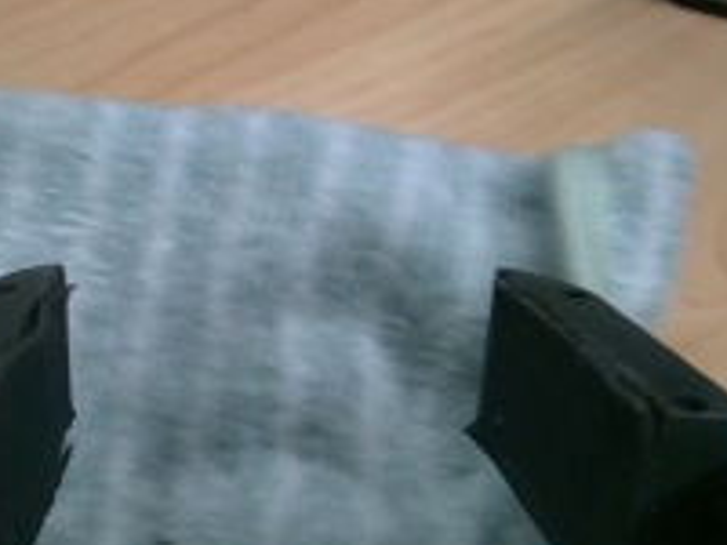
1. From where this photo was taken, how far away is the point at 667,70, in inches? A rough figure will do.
9
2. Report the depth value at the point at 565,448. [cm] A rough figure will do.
9
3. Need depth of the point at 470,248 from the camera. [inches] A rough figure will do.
7
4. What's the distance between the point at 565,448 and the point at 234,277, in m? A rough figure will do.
0.09
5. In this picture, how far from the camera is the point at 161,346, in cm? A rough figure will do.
15
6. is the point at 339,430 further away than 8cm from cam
Yes
